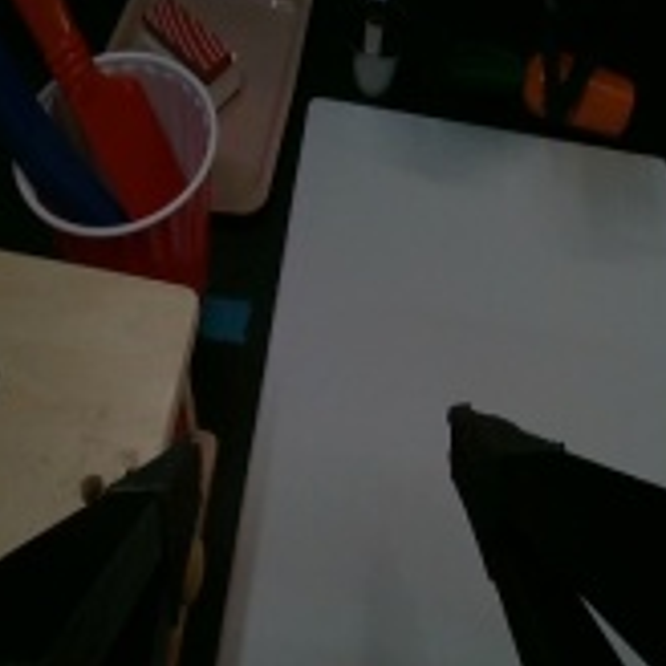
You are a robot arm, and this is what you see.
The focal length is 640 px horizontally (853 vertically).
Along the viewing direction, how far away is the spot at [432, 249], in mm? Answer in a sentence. Judging by eye, the spot at [432, 249] is 412 mm from the camera.
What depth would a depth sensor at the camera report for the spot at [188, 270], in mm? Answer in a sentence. Along the camera's viewing axis, the spot at [188, 270] is 318 mm out.
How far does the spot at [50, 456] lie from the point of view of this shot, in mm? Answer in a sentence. The estimated depth of the spot at [50, 456] from the camera is 221 mm.
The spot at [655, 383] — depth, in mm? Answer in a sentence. The spot at [655, 383] lies at roughly 379 mm from the camera.
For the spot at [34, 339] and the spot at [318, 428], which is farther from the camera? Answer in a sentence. Of the spot at [34, 339] and the spot at [318, 428], the one sitting further away is the spot at [318, 428].
